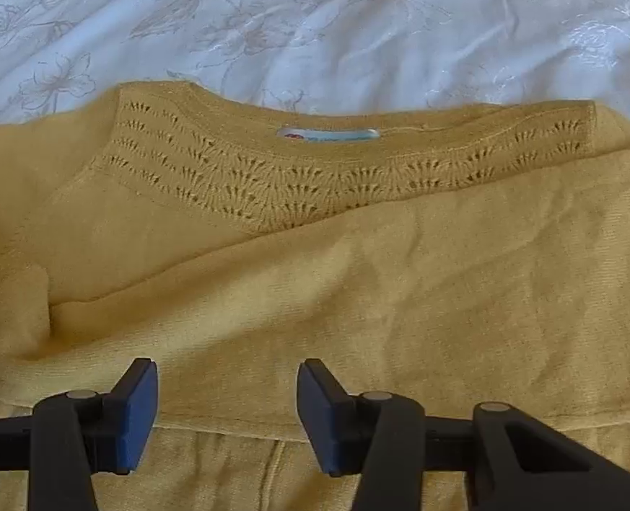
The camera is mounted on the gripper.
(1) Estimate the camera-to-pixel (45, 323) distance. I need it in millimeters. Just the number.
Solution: 272
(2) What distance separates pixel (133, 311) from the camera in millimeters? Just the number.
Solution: 269
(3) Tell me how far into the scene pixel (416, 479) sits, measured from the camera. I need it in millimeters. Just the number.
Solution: 70
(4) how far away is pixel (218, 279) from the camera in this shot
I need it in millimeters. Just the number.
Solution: 271
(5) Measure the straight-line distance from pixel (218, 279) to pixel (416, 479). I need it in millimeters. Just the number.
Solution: 211
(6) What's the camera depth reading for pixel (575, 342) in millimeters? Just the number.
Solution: 226
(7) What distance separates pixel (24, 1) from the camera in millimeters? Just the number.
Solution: 473
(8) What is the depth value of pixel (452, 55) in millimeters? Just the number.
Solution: 333
